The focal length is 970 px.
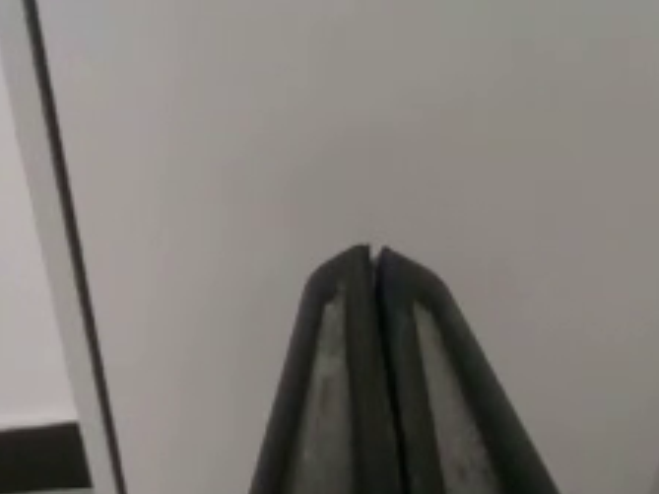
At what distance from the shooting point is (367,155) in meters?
0.313

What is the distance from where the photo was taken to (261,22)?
27.8cm

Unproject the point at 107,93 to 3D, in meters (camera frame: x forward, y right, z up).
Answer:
(0.281, -0.064, 0.044)

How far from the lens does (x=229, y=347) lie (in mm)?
349

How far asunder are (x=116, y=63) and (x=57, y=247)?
6.5 centimetres

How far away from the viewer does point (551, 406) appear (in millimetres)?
404

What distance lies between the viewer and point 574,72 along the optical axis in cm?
31.0

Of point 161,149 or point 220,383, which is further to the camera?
point 220,383

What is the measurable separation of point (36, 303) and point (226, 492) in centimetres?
33.1

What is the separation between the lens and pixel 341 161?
312mm

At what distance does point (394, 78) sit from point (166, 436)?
166 millimetres

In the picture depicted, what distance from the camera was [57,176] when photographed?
29.2 cm

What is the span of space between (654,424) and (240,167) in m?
0.232

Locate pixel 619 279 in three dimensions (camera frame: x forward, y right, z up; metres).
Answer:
(0.368, 0.108, -0.013)

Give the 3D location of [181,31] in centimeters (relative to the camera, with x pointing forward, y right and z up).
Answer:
(27.5, -4.2, 6.0)

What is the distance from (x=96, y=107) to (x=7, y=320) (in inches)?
17.61

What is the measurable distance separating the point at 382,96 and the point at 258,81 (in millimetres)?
39

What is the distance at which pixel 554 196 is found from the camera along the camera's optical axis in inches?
13.32

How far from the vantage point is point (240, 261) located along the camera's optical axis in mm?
327
